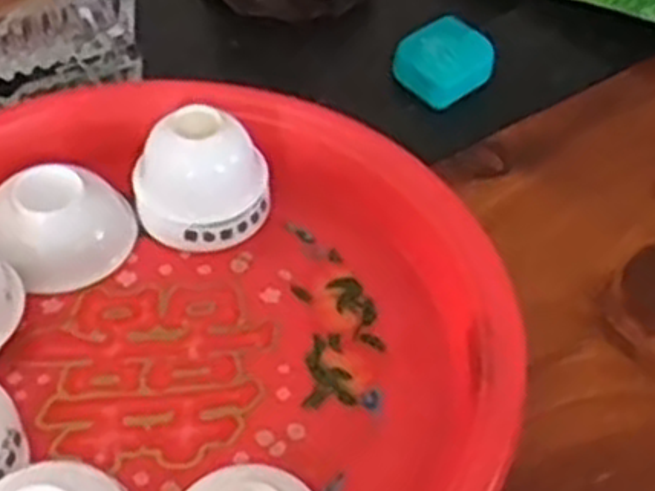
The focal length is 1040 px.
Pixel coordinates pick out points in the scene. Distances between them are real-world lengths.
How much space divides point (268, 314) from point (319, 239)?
0.141 feet

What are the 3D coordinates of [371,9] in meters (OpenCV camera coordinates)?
(0.024, -0.129, 0.563)

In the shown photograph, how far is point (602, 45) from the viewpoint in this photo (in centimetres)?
53.8

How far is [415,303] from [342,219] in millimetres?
53

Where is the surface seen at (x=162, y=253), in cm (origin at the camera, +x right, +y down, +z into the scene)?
(-6.6, 0.3, 42.6)

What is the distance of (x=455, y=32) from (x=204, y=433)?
243 millimetres

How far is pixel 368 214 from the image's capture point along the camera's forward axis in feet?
1.415

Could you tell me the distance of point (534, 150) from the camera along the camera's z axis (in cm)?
47.8

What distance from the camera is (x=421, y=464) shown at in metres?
0.356

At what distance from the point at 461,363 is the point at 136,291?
13.0 centimetres

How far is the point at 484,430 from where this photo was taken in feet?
1.154

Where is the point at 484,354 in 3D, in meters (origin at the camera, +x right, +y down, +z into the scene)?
(0.057, 0.039, 0.376)

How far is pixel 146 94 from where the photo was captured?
1.502ft

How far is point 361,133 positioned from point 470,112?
12.5cm

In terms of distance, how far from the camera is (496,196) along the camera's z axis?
1.506ft

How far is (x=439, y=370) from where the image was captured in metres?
0.380

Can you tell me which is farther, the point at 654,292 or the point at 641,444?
the point at 654,292

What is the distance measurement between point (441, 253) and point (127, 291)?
0.404 ft

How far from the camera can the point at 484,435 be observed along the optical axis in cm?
35.1

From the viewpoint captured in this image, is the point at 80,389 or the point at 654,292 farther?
the point at 654,292
